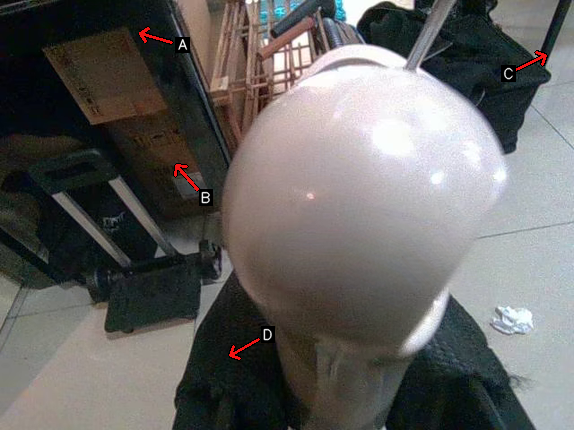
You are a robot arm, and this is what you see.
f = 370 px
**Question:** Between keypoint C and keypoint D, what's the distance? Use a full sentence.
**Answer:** The real-world distance between keypoint C and keypoint D is approximately 1.374 m.

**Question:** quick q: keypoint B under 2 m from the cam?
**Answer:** yes

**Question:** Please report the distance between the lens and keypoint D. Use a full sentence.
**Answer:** Along the camera's viewing axis, keypoint D is 0.060 m out.

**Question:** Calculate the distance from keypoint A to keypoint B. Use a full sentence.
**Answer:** Measured in 3D, the distance from keypoint A to keypoint B is 0.441 m.

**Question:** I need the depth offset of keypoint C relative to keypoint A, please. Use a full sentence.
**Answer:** The front-to-back separation from keypoint A back to keypoint C is 0.507 m.

